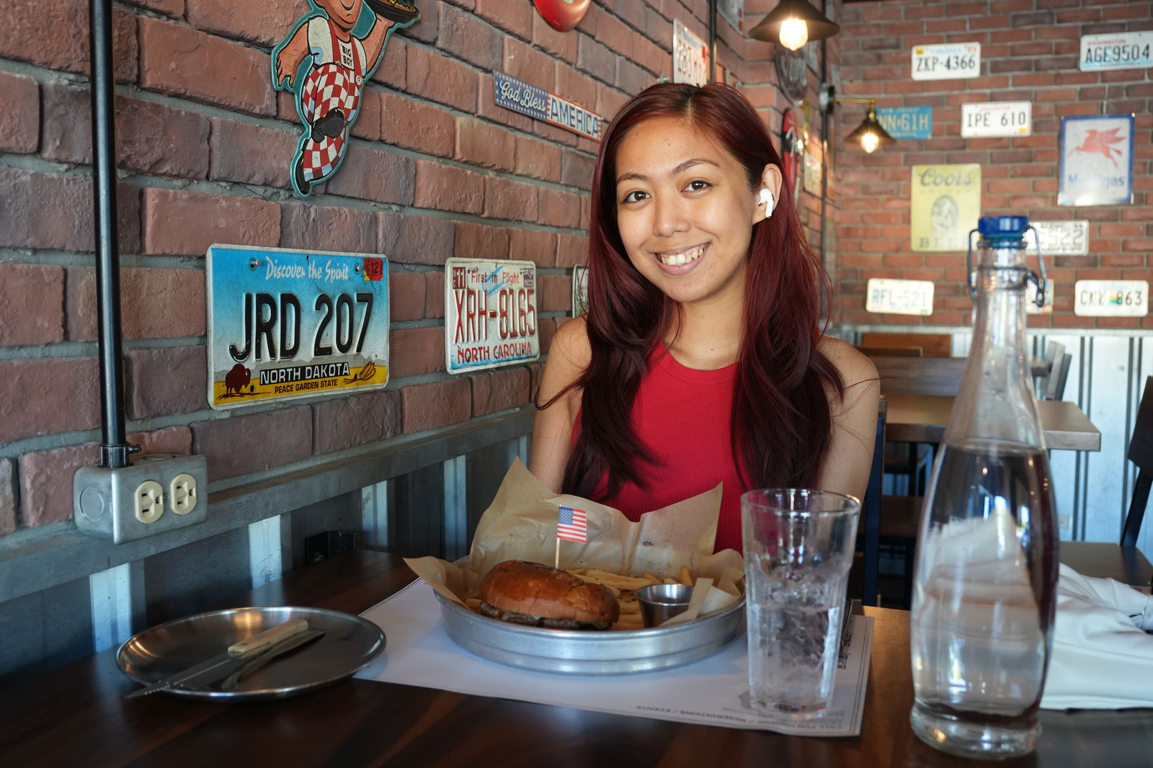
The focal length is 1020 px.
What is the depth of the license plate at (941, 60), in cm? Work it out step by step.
Opposite edges: (911, 63), (980, 59)
True size: about 31.3 cm
Size in the image = sqrt((980 - 911)^2 + (63 - 59)^2) = 69 px
Distance = focal length * true size / size in the image = 1020 * 31.3 / 69 = 462.7 cm
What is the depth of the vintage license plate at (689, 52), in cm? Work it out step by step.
Opposite edges: (677, 19), (677, 83)
True size: about 14.9 cm
Size in the image = 83 - 19 = 64 px
Distance = focal length * true size / size in the image = 1020 * 14.9 / 64 = 237.5 cm
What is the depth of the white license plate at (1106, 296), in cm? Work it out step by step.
Opposite edges: (1074, 298), (1148, 298)
True size: about 33.5 cm
Size in the image = 1148 - 1074 = 74 px
Distance = focal length * true size / size in the image = 1020 * 33.5 / 74 = 461.8 cm
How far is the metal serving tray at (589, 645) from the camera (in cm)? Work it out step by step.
Opposite edges: (443, 624), (745, 628)
True size: about 25.6 cm
Size in the image = sqrt((745 - 443)^2 + (628 - 624)^2) = 302 px
Distance = focal length * true size / size in the image = 1020 * 25.6 / 302 = 86.5 cm
